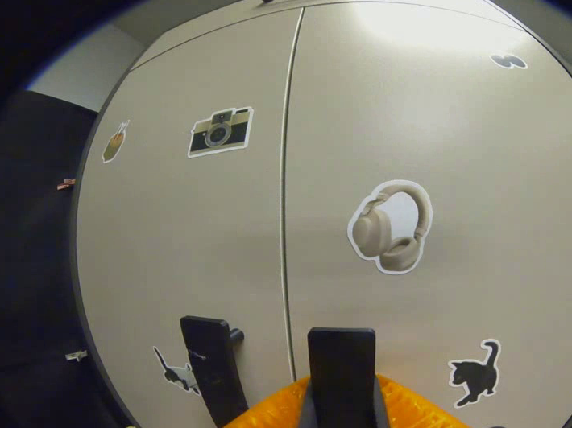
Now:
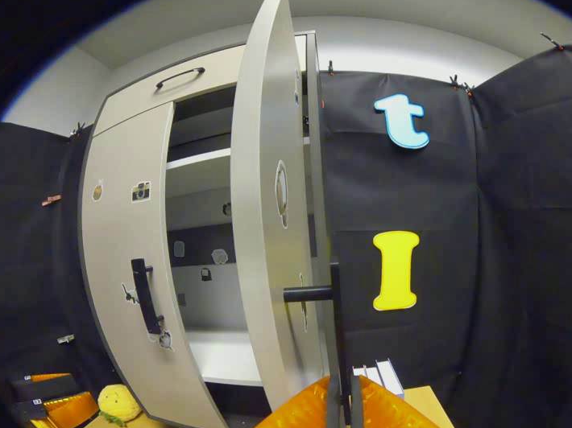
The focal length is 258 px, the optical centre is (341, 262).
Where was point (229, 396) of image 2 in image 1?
out of view
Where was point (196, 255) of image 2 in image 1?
hidden
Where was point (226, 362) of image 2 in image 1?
hidden
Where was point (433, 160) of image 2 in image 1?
hidden
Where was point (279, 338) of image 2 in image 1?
moved
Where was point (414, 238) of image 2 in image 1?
hidden
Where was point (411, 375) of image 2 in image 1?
hidden
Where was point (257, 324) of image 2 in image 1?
moved
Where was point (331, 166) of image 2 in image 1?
hidden
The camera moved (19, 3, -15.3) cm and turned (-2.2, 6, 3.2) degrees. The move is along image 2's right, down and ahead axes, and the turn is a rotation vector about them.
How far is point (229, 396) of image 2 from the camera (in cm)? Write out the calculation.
In image 1: out of view, so can't triangulate
Depth by eye ~ 54.3 cm
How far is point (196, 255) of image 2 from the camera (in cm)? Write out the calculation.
In image 1: hidden, so can't triangulate
Depth by eye ~ 61.2 cm
